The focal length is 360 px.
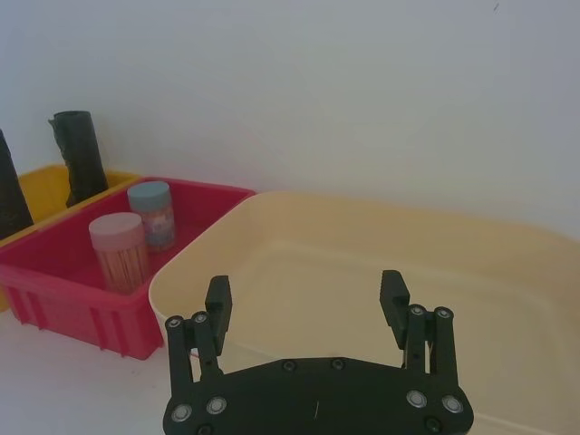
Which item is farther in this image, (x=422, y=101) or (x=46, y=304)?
(x=422, y=101)

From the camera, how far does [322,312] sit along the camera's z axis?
36.4cm

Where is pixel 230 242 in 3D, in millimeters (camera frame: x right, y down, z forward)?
(-66, 27, 389)

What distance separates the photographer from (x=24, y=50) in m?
0.51

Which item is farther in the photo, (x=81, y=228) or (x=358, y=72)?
(x=81, y=228)

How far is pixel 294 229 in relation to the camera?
1.498 ft

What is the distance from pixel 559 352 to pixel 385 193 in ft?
0.73

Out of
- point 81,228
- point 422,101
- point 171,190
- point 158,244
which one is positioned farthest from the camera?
point 171,190

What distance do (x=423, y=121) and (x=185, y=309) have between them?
29.8 cm

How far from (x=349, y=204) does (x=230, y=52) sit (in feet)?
0.74

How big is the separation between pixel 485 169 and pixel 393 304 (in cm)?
27.9

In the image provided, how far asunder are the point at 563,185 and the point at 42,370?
0.51 meters

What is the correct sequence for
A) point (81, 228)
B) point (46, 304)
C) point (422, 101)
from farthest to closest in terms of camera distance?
1. point (81, 228)
2. point (422, 101)
3. point (46, 304)

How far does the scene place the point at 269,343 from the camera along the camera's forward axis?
33.0cm

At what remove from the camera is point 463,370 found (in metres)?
0.30

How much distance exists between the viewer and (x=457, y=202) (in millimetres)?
394

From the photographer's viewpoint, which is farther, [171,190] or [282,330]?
[171,190]

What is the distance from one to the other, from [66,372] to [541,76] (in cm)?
49.0

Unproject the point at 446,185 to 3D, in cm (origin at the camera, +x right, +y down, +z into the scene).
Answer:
(17.0, -3.6, 39.0)

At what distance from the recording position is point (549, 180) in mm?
352

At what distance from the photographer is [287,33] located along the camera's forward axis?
38.3 cm

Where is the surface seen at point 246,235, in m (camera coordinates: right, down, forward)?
(-0.053, 0.021, 0.422)

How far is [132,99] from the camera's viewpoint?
48.6 centimetres
